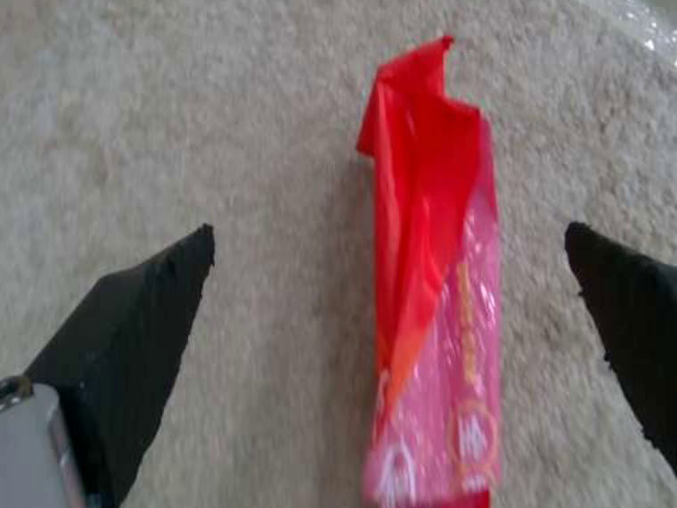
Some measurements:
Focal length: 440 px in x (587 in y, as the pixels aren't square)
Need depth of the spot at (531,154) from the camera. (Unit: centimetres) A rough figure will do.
About 19 cm from the camera.
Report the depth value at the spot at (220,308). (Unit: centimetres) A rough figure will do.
Roughly 17 cm.
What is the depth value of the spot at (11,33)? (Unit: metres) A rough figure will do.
The spot at (11,33) sits about 0.17 m away.
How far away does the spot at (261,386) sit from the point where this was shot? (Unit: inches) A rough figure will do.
Its depth is about 6 in.
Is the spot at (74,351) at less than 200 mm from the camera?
Yes
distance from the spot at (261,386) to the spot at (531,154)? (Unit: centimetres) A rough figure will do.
About 14 cm.
